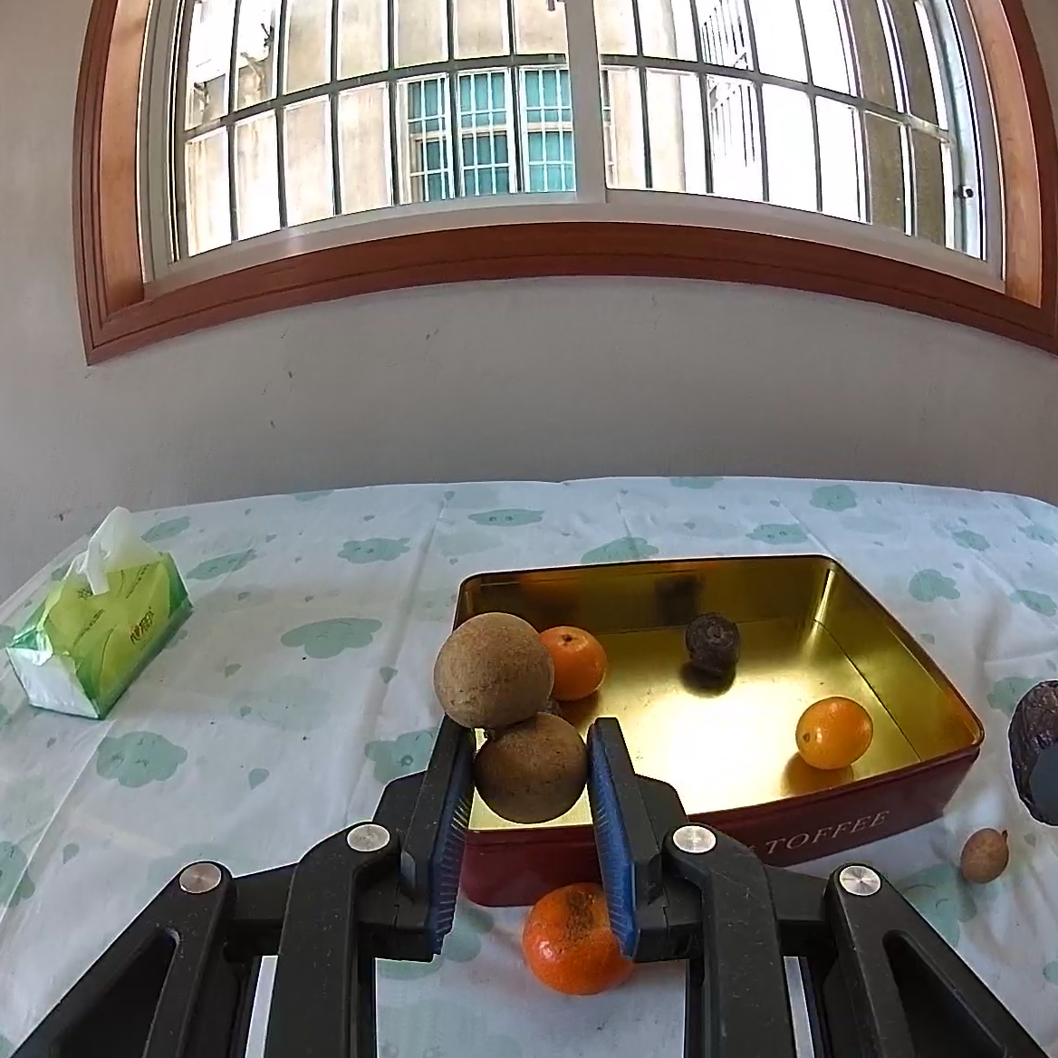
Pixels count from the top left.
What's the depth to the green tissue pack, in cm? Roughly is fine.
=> 31
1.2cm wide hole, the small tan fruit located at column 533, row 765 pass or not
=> no
